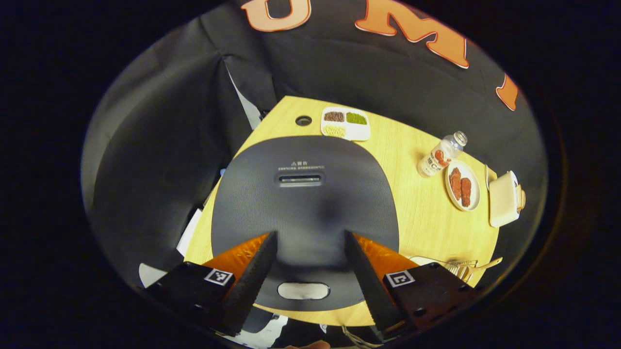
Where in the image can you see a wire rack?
[458, 266]

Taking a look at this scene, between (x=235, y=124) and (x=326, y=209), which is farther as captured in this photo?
(x=235, y=124)

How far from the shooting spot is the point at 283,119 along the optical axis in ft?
1.667

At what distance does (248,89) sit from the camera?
2.325ft

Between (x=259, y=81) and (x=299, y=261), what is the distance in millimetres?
898

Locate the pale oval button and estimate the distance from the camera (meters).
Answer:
(303, 291), 0.134 meters

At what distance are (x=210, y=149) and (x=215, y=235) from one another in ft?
2.551

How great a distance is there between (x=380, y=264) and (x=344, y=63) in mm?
602

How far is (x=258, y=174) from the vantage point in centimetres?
21.7

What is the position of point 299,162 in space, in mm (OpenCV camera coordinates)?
(-17, -25, 226)

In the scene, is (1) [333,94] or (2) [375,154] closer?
(2) [375,154]

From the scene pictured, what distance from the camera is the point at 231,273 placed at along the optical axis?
2.85 inches

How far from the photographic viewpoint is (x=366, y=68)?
37.4 centimetres

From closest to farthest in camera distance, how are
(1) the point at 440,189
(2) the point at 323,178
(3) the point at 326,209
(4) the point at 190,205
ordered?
(3) the point at 326,209 < (2) the point at 323,178 < (1) the point at 440,189 < (4) the point at 190,205

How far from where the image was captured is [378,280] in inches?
2.79

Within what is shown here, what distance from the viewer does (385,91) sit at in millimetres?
434

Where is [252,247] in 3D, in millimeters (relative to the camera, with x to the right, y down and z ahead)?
(-55, 75, 124)

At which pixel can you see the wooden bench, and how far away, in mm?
(417, 214), 332 mm

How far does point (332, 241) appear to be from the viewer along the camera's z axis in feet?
0.545

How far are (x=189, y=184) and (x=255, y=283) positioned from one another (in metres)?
0.869
